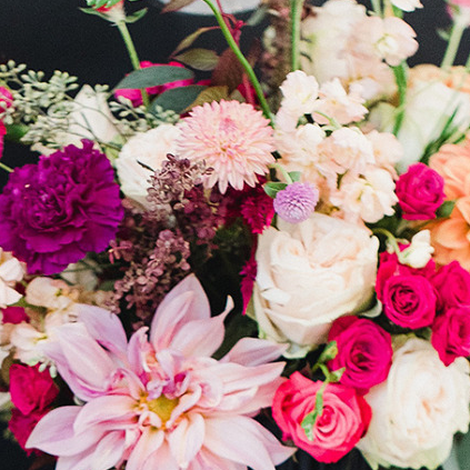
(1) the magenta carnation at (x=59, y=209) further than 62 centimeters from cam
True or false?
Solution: true
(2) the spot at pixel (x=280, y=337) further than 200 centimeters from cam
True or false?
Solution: false
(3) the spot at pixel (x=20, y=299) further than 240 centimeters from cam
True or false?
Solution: false
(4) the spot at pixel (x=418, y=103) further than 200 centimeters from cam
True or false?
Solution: false
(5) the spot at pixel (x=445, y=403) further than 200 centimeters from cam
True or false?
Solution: false
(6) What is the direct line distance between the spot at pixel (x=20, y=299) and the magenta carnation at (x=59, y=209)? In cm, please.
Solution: 8.0 centimeters
